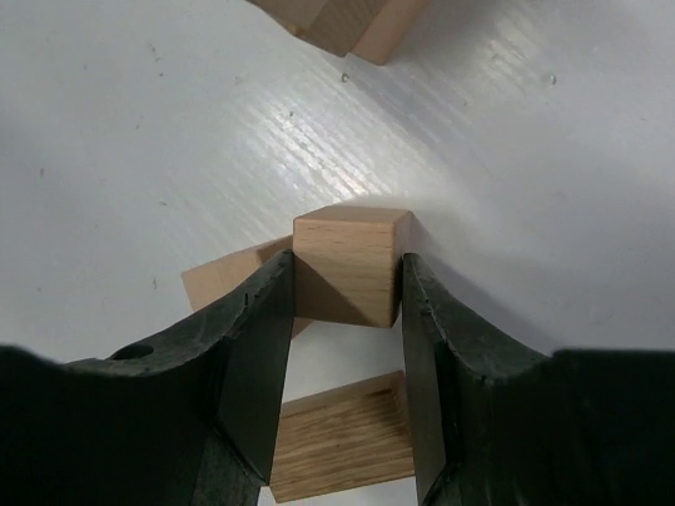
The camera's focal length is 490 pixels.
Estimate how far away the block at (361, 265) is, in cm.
13.9
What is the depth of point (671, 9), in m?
0.131
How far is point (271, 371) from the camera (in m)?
0.108
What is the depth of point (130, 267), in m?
0.199
